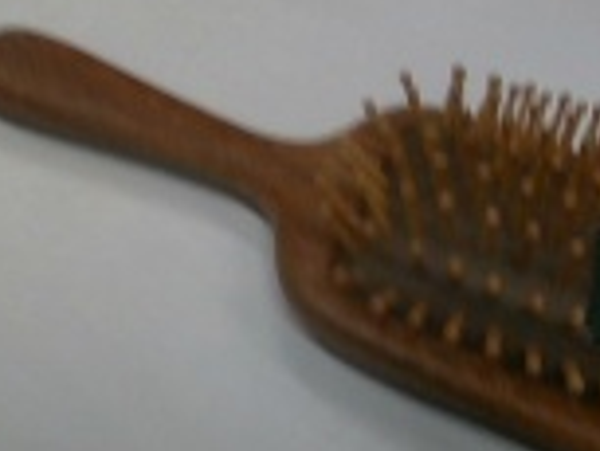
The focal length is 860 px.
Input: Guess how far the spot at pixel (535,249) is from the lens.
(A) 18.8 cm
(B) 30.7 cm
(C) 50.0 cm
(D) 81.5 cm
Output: (A)
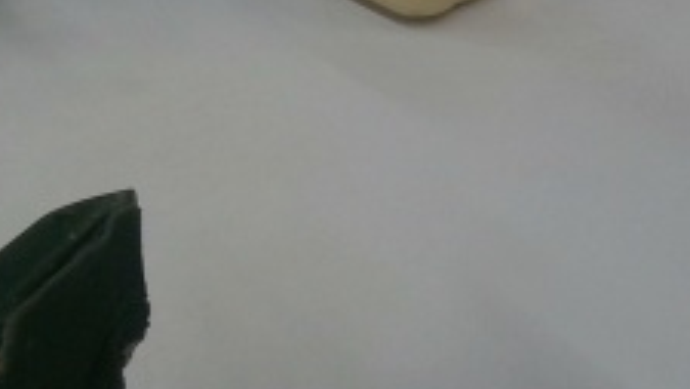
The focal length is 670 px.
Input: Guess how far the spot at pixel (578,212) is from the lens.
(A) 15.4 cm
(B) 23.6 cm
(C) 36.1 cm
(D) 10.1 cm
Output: (B)
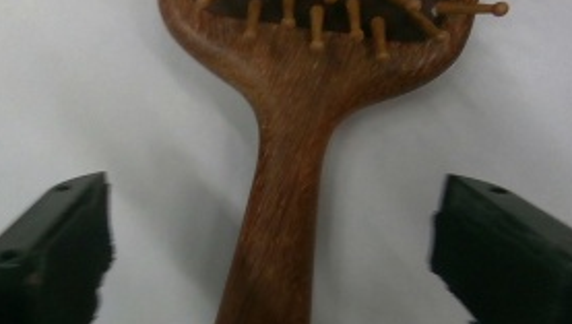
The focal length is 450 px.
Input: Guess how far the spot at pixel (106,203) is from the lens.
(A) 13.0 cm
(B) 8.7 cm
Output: (B)
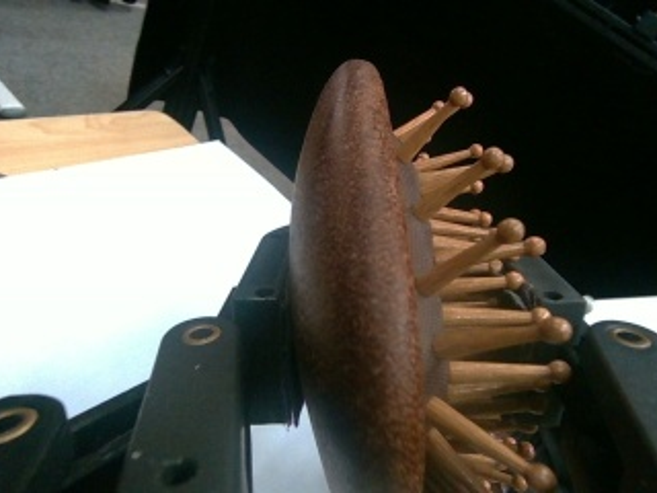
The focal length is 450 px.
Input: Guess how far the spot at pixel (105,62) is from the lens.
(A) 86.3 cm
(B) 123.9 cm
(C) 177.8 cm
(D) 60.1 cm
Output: (C)
